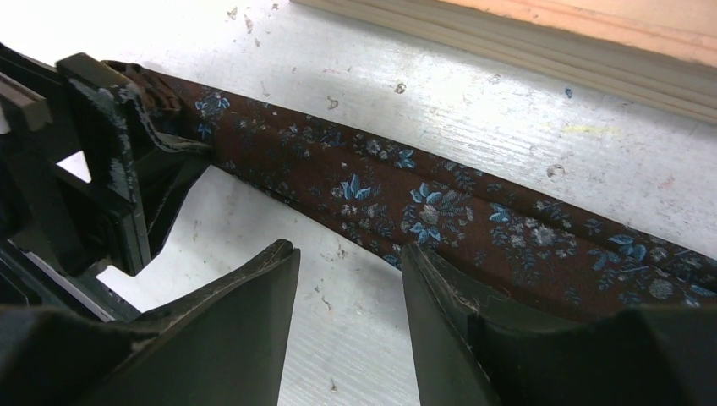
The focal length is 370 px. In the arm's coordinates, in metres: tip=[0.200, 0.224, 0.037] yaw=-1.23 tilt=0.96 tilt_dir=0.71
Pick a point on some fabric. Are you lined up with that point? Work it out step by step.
Fabric: at (394, 196)
Spot straight below the gripper: (376, 240)
Error right in the picture ≈ 0.011 m
Error up in the picture ≈ 0.021 m
Picture right, in the arm's axes = (cos(yaw), sin(yaw)) = (cos(-1.23), sin(-1.23)) = (0.334, -0.942)
Picture up, in the arm's axes = (-sin(yaw), cos(yaw)) = (0.942, 0.334)
Move = error right * picture right + error up * picture up = 0.011 * (0.334, -0.942) + 0.021 * (0.942, 0.334) = (0.023, -0.003) m
Target = tip + move = (0.200, 0.224) + (0.023, -0.003) = (0.223, 0.221) m
Distance to move = sqrt(0.023^2 + (-0.003)^2) = 0.023 m
Lined up (within 0.02 m)? 0.023 >= 0.02, so no
